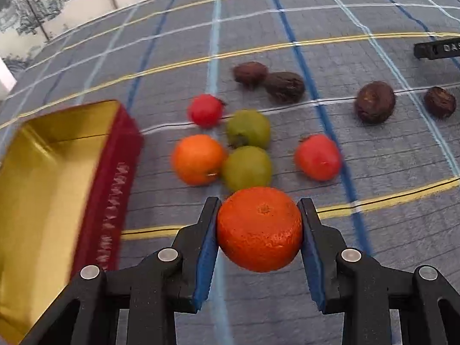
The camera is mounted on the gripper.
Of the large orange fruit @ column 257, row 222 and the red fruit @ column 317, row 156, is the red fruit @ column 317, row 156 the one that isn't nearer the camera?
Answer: yes
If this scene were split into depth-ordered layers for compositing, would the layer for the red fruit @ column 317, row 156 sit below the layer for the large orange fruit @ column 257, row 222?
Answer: yes
